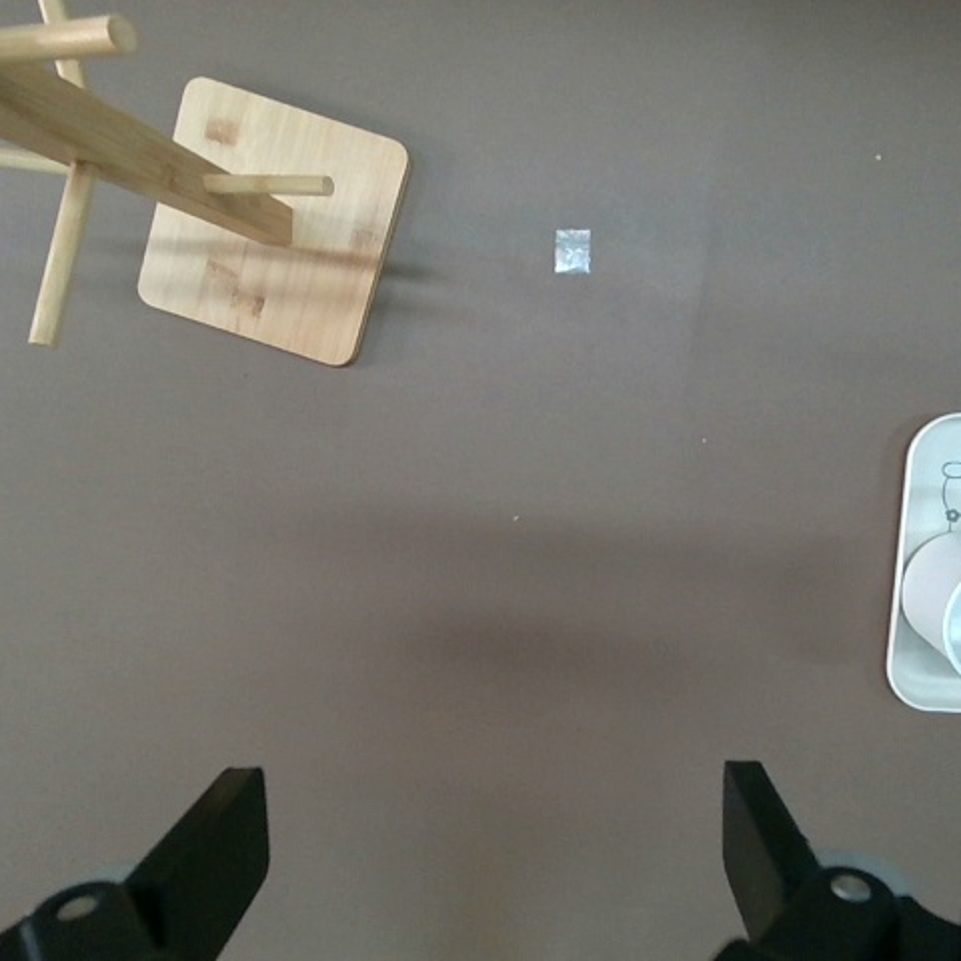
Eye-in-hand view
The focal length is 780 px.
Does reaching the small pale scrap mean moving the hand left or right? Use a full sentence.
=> To bring the tool in line with the small pale scrap, nudge it right.
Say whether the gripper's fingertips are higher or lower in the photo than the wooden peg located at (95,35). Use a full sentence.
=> In the photo, the gripper's fingertips appear lower than the wooden peg located at (95,35).
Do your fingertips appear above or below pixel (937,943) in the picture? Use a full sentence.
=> The fingertips appear above pixel (937,943) in the picture.
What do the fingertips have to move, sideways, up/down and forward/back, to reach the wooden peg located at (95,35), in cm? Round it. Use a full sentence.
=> Reaching the wooden peg located at (95,35) means the fingers travel 12 cm to the left, 18 cm up and 7 cm forward.
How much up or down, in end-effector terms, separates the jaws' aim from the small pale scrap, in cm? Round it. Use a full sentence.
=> The vertical component of the small pale scrap's offset from the gripper axis, in the wrist image, is 20 cm up.
